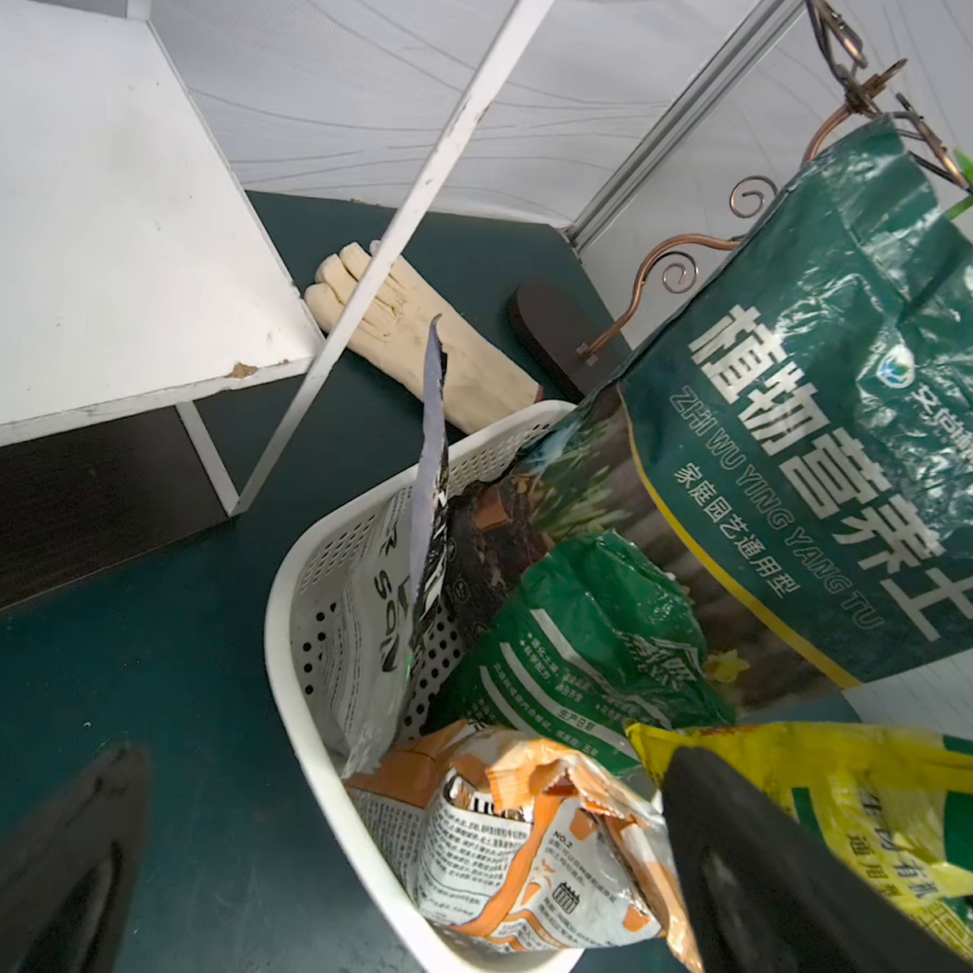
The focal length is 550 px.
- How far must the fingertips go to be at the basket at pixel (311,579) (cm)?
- Around 21 cm
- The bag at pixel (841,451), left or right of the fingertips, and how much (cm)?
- Right: 19 cm
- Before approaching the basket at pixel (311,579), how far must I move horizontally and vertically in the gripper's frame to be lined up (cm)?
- Left: 5 cm, down: 10 cm
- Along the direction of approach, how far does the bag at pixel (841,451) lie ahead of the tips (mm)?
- Around 158 mm
